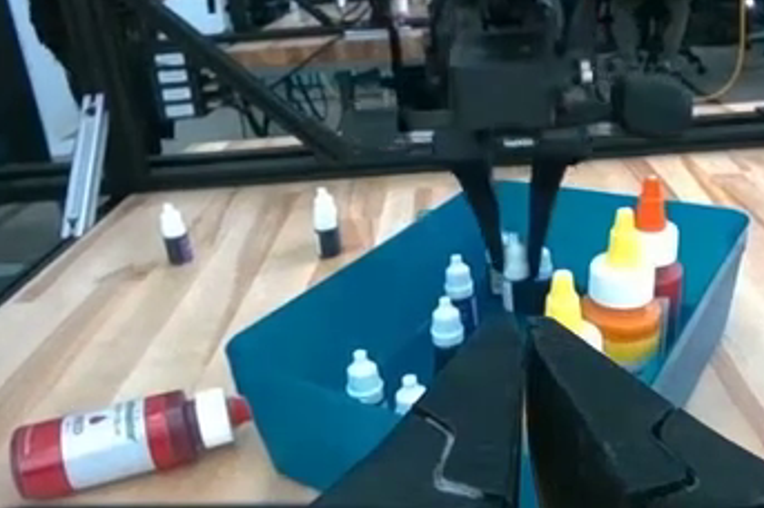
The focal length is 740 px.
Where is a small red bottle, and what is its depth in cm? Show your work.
Pixel: (79, 451)
Endpoints: (121, 402), (138, 473)
Size in pixels = sqrt((138 - 121)**2 + (473 - 402)**2) = 73 px
Real size ~ 3.4 cm
Distance from the camera = focal length * real size / size in pixels = 740 * 3.4 / 73 = 34.5 cm
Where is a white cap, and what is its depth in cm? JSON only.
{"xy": [212, 413], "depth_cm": 35.3}
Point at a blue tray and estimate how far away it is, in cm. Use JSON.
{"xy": [366, 310], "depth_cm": 40.8}
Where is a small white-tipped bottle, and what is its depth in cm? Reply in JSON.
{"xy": [326, 212], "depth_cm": 56.8}
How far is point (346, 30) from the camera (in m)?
1.713
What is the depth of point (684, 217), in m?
0.430
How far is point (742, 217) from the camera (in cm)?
40.6
